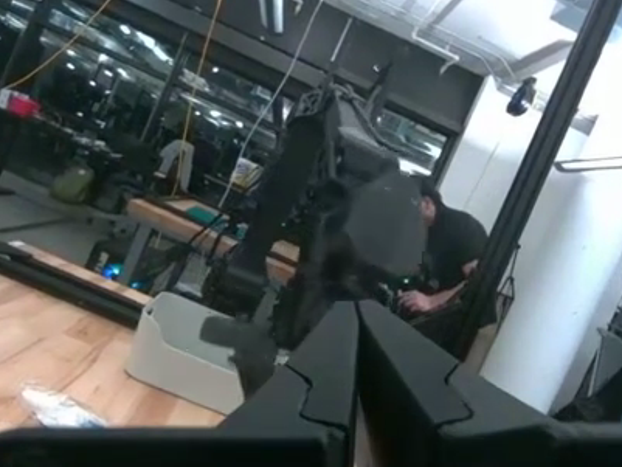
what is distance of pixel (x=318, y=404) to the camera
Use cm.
About 6.3 cm

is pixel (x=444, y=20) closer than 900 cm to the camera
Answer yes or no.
Yes

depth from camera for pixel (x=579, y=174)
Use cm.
About 456.6 cm

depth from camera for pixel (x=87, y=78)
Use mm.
About 4460 mm

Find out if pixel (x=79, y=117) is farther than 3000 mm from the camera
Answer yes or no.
Yes

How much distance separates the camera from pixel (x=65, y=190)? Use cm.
About 448.5 cm

